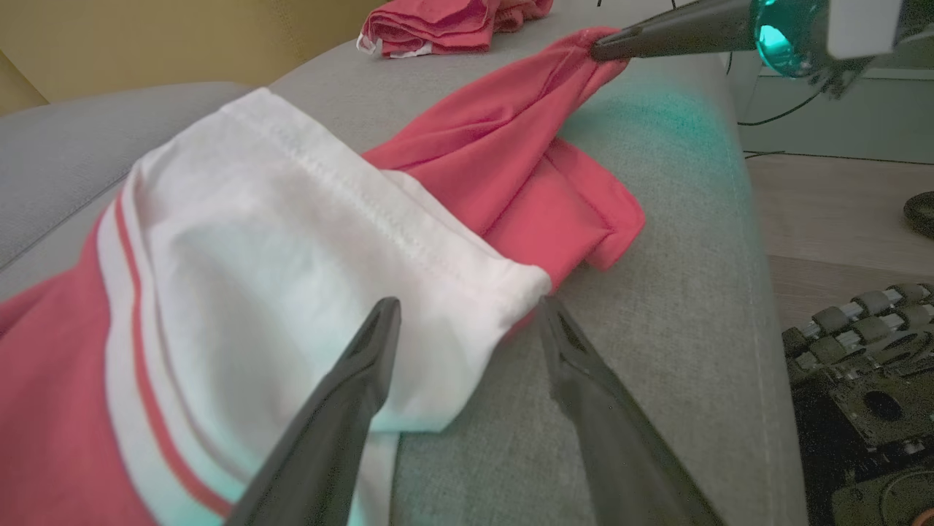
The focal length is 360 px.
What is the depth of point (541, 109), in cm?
17.0
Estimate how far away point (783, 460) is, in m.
0.098
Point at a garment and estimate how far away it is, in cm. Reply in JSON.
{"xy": [417, 28], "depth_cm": 30.1}
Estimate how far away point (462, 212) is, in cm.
14.3
